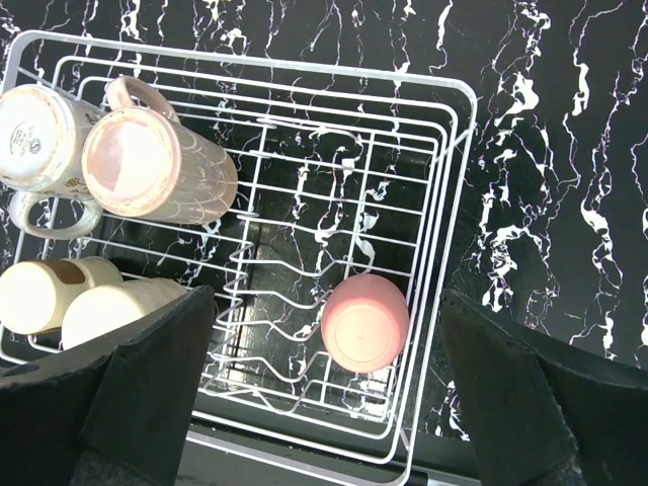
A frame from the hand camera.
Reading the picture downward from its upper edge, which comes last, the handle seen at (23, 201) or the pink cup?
the pink cup
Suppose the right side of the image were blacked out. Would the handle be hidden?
no
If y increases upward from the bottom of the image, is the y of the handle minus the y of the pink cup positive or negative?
positive
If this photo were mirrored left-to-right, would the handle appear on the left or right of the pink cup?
right
